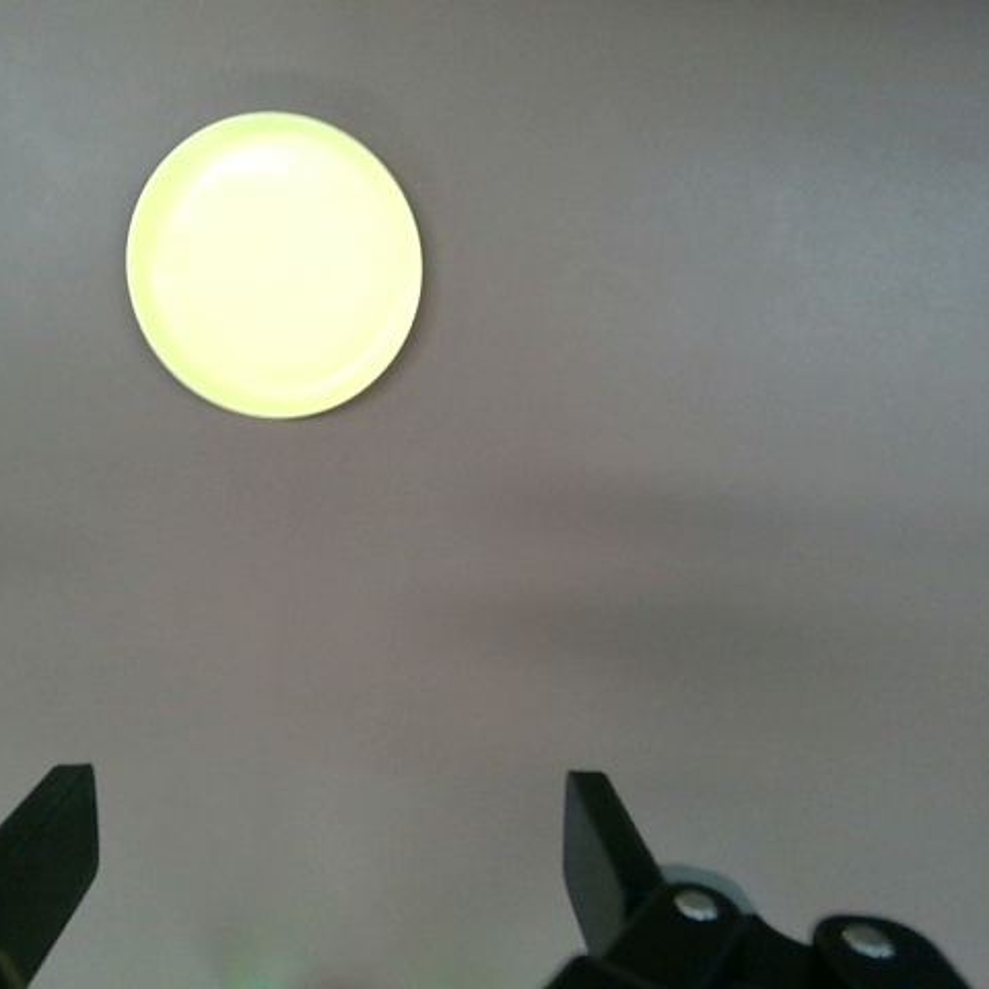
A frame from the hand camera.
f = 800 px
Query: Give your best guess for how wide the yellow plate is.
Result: 188 mm.
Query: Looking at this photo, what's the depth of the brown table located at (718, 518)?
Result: 558 mm.
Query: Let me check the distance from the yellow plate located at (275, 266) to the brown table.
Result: 348 mm.
